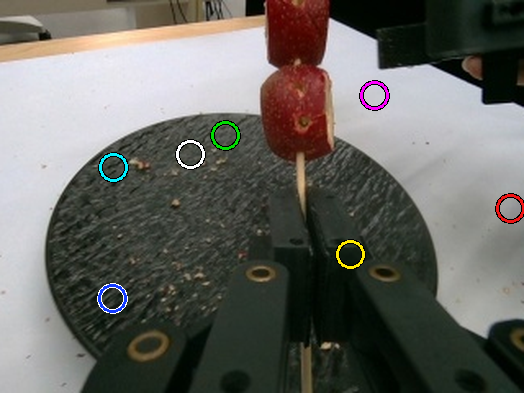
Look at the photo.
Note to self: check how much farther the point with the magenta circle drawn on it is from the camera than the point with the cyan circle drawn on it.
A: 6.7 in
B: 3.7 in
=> A
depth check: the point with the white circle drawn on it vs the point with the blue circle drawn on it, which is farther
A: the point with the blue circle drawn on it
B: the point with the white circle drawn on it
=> B
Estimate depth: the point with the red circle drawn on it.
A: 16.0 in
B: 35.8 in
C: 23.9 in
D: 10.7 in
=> D
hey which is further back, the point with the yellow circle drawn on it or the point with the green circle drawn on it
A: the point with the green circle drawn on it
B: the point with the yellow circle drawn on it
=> A
